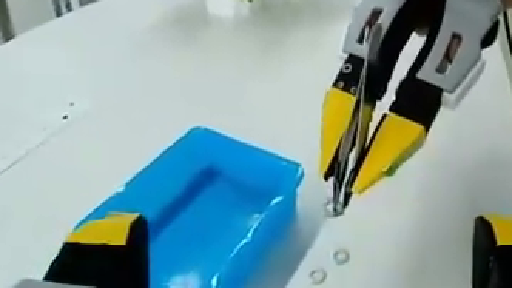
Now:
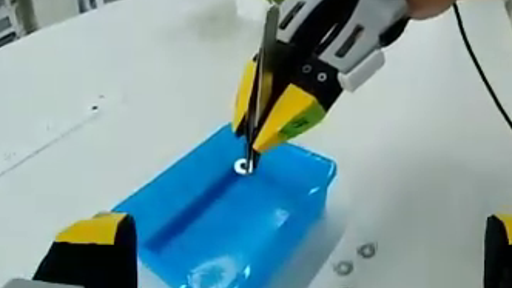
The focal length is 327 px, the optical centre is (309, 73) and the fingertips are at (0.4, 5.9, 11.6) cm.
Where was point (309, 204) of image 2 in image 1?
[278, 209]
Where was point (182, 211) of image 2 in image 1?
[152, 220]
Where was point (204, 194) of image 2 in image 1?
[172, 202]
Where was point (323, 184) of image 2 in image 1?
[291, 188]
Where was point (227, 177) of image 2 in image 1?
[194, 184]
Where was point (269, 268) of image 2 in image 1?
[238, 279]
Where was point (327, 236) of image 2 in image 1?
[299, 242]
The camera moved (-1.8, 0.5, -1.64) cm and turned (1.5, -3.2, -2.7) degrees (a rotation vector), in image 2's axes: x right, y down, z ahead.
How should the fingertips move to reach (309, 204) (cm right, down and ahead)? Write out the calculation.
In image 1: (278, 209)
Lens distortion: too large to triangulate
Depth by eye ≈ 24.5 cm
Right of the camera ≈ 0.0 cm
Down from the camera ≈ 10.3 cm
Offset = (right, down, depth) - fingertips = (0.0, 10.3, 24.5) - (0.4, 5.9, 11.6) = (-0.4, 4.4, 12.9) cm
Would closing now pinch that exact spot? no
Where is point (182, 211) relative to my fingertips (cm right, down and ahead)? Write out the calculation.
In image 1: (152, 220)
Lens distortion: too large to triangulate
Depth by eye ≈ 26.7 cm
Right of the camera ≈ -11.7 cm
Down from the camera ≈ 12.8 cm
Offset = (right, down, depth) - fingertips = (-11.7, 12.8, 26.7) - (0.4, 5.9, 11.6) = (-12.1, 6.9, 15.1) cm
Would closing now pinch that exact spot? no
